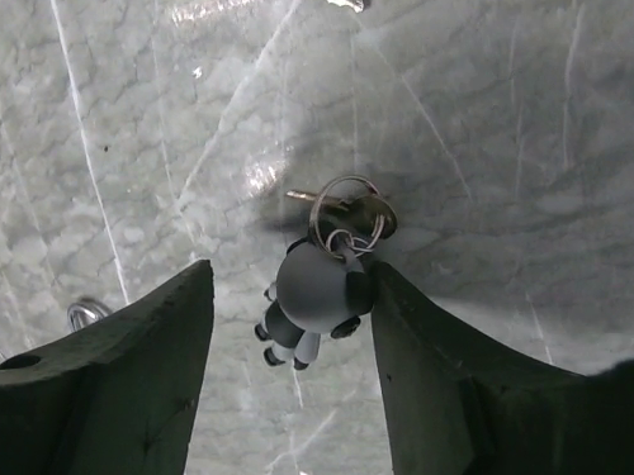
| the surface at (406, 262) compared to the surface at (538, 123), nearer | The surface at (538, 123). |
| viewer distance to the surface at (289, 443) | 0.220 m. |
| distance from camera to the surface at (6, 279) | 0.238 m. |
